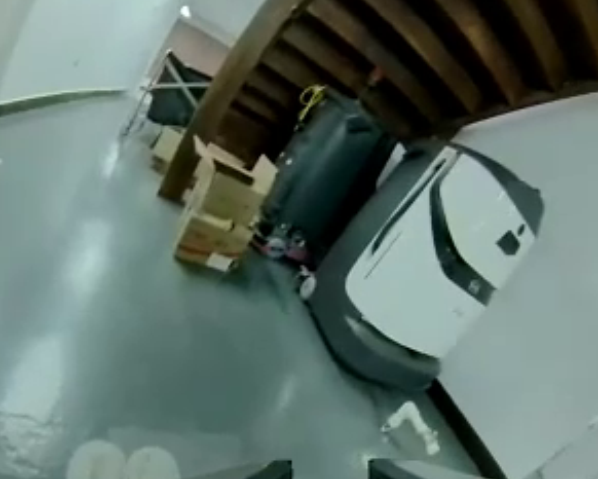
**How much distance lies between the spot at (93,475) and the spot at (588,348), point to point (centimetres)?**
165.6 centimeters

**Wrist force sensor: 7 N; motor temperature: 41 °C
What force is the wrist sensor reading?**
The wrist force sensor reads 7 N.

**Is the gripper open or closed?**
The gripper is open, with a gap between its two fingertips.

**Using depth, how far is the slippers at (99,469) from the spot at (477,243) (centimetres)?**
136.0 centimeters

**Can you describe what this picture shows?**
It is a tilted view of a shiny grey-green floor beside a brown staircase, with an open cardboard box, a large dark object and a big white and grey machine near the wall.

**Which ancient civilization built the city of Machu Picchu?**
The Inca built Machu Picchu.

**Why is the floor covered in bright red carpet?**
The floor isn't covered in red carpet; it is a smooth, shiny grey-green surface.

